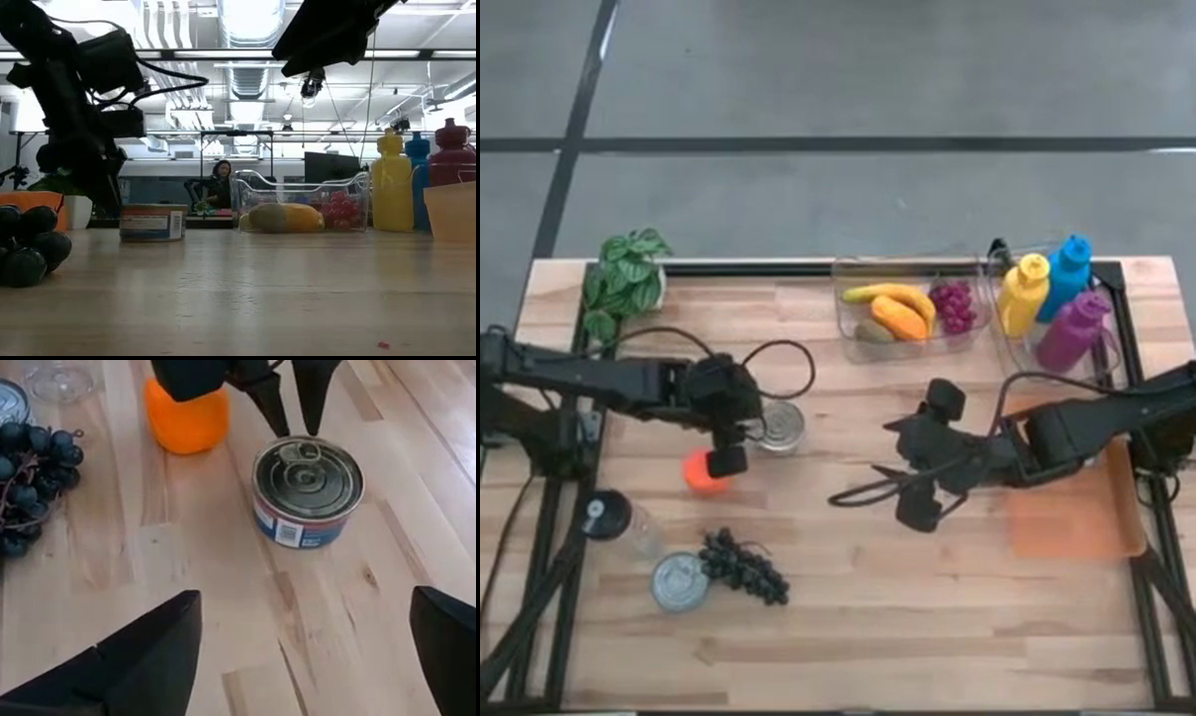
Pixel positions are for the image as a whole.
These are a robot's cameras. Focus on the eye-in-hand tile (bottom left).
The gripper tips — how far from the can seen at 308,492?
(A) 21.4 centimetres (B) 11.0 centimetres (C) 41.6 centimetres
A
